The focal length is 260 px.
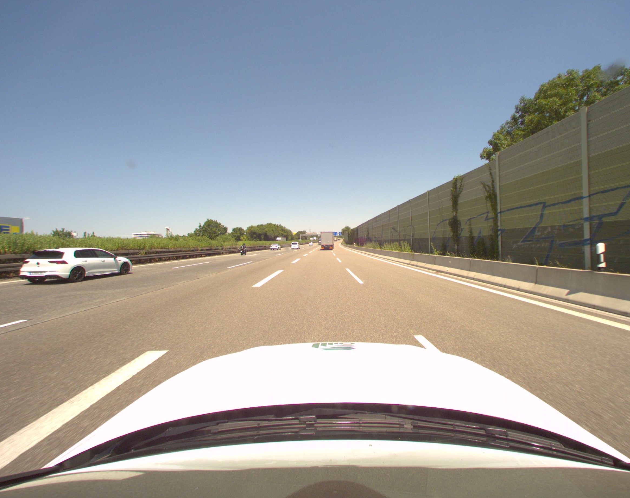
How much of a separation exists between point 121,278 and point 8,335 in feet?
28.8

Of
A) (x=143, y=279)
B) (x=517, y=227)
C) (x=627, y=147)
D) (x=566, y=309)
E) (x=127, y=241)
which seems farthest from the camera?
(x=127, y=241)

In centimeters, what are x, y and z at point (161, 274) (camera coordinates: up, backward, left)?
(-132, -1461, 812)

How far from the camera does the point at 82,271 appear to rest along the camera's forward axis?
12.0 m

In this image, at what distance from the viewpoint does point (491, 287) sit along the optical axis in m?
8.44

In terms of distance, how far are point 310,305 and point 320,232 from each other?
161 feet

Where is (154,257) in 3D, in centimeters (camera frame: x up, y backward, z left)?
(-67, -2323, 1350)

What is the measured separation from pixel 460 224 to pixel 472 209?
4.68 ft

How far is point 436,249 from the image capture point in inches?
734

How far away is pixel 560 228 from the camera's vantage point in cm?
866

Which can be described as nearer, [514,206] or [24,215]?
[514,206]

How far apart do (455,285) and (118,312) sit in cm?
975

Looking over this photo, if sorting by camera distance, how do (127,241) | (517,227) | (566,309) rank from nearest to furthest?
1. (566,309)
2. (517,227)
3. (127,241)

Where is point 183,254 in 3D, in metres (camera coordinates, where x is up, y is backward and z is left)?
(-0.56, -27.87, 13.38)

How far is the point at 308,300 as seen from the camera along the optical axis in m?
7.13

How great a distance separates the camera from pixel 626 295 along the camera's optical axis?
5215mm

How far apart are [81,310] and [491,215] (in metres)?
15.6

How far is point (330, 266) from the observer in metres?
17.6

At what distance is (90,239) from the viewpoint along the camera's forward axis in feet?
62.6

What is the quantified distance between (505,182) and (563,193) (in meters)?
3.02

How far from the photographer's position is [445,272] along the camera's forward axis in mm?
12939

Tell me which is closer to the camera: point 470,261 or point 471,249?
point 470,261

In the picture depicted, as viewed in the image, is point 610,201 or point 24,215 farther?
point 24,215
